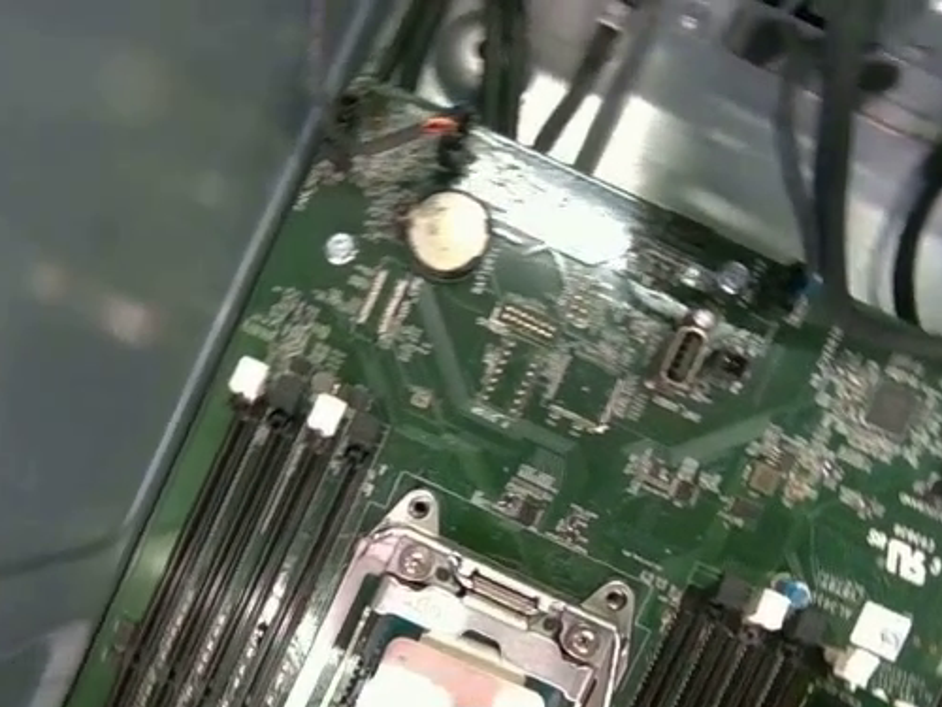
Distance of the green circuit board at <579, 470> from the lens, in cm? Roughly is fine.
19 cm.

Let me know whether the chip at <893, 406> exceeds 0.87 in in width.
No.

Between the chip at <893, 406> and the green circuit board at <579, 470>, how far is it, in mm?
83 mm.

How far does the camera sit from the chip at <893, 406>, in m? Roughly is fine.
0.19 m.

